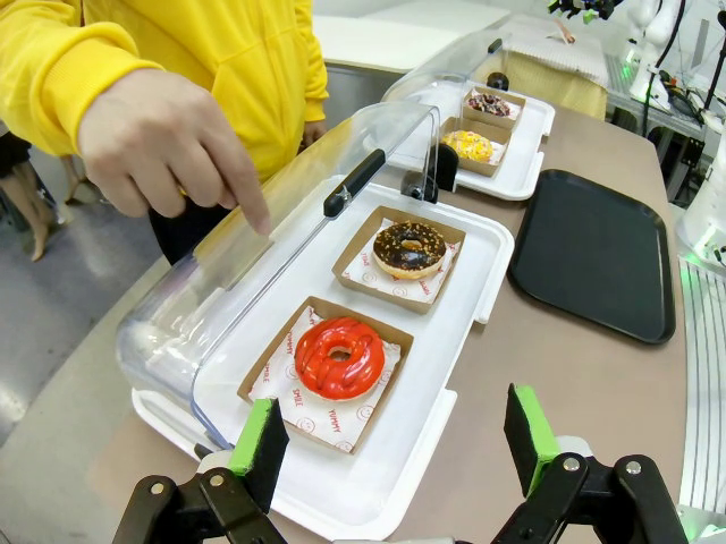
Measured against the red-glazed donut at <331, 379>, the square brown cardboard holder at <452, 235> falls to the right in the image.
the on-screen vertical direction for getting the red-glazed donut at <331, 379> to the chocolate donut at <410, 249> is up
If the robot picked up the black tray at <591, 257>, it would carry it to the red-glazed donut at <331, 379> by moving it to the left in the frame.
